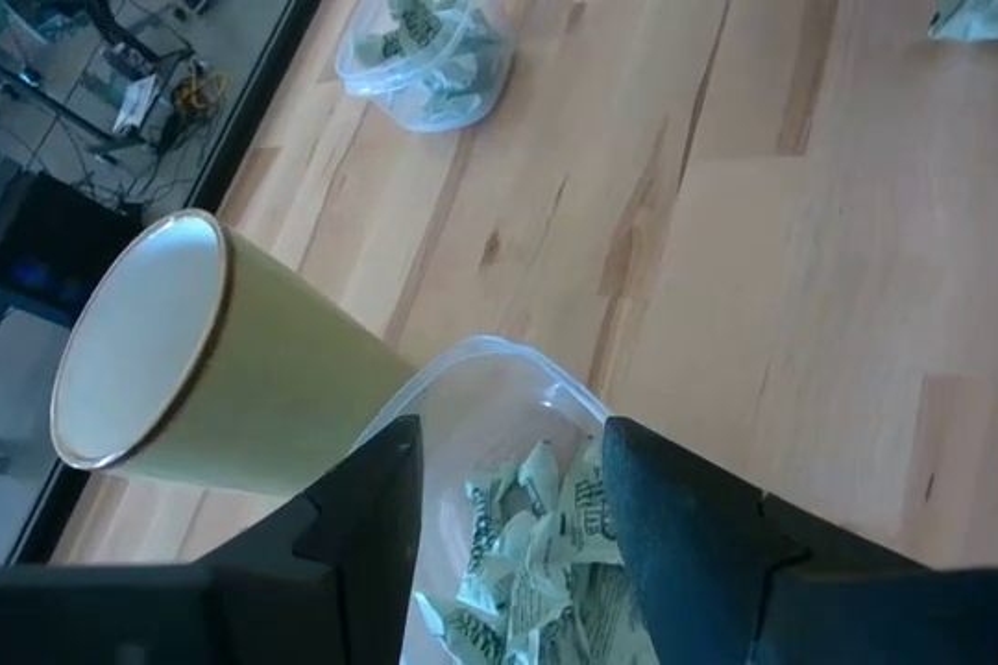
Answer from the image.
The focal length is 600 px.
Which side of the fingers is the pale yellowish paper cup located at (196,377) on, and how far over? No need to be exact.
left: 9cm

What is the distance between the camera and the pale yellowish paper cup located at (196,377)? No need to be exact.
~17cm

